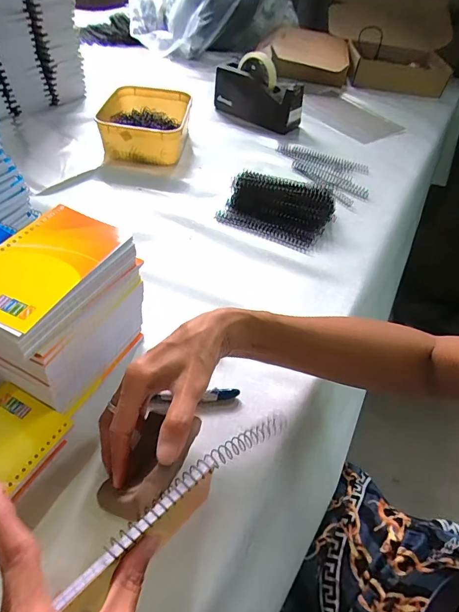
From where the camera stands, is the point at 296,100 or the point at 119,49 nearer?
the point at 296,100

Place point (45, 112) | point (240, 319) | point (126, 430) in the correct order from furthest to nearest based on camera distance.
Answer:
point (45, 112) → point (240, 319) → point (126, 430)

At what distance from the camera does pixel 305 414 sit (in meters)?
0.40

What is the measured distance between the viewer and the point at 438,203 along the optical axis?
1444 millimetres

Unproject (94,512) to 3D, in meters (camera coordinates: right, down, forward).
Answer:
(-0.112, 0.170, 0.313)

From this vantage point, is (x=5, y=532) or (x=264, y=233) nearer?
(x=5, y=532)

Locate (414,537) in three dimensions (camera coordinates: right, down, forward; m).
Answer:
(0.201, 0.251, 0.415)

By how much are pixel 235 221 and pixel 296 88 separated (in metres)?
0.42

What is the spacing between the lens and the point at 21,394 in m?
0.35

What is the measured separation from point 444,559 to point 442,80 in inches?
56.47

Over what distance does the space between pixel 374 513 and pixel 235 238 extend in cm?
40.6

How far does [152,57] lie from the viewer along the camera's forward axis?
45.60 inches

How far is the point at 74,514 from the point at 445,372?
338mm

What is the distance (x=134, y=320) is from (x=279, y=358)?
0.16m

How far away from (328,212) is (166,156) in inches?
12.52

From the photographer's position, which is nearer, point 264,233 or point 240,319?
point 240,319

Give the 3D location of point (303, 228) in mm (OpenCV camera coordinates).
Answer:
(117, -122, 598)

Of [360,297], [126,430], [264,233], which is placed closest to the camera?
[126,430]

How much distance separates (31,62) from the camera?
0.77 m

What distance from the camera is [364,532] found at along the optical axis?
43.3 centimetres

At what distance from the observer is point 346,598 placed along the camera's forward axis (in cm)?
39.4

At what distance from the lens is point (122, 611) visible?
0.21 metres

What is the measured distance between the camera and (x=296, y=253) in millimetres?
567
